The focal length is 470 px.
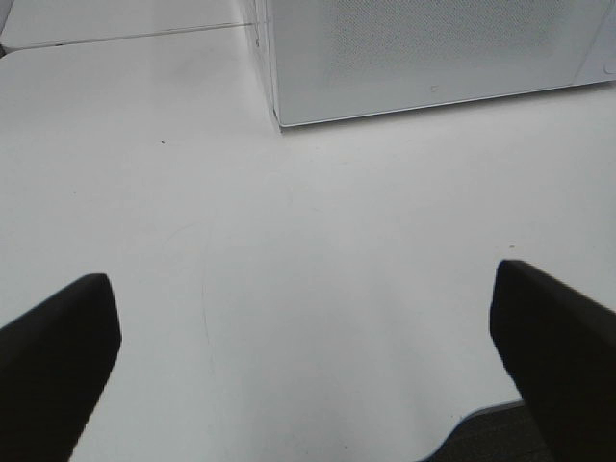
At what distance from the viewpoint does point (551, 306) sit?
98 mm

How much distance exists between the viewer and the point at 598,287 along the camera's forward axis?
42.4 cm

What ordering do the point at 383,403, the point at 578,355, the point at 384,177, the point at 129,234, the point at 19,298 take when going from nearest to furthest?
the point at 578,355
the point at 383,403
the point at 19,298
the point at 129,234
the point at 384,177

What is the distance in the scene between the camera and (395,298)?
0.418m

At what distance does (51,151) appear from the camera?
0.546 metres

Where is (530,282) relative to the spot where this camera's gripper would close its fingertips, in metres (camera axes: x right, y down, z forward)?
(0.050, -0.016, -0.015)

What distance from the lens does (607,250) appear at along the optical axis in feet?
1.472

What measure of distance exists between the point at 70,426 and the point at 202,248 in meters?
0.360

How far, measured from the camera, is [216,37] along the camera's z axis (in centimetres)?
70.4

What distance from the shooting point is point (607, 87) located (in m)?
0.614

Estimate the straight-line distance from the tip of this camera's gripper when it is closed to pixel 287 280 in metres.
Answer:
0.313

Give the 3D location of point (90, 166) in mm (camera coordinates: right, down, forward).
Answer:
(-238, -47, 529)

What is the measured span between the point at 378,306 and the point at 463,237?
11.6 cm

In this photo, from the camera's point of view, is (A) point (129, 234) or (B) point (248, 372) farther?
(A) point (129, 234)

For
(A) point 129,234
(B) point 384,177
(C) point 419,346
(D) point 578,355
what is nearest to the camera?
(D) point 578,355

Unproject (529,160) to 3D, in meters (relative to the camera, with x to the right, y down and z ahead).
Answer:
(0.247, -0.055, 0.528)

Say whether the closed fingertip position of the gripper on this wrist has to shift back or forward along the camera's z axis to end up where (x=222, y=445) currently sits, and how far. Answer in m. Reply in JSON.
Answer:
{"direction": "forward", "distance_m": 0.223}

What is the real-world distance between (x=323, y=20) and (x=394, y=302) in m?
0.271

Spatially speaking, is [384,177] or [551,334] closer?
[551,334]

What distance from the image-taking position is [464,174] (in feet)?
1.693

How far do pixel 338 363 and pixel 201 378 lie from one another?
0.108m

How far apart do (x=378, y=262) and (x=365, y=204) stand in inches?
2.82

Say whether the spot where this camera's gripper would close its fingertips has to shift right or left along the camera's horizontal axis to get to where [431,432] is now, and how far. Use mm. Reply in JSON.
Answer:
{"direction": "right", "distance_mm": 91}

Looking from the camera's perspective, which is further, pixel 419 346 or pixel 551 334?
pixel 419 346

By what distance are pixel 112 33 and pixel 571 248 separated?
67.0 centimetres

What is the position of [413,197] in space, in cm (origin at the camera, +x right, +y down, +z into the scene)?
(11.1, -1.3, 49.4)

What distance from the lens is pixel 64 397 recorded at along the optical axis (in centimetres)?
9.8
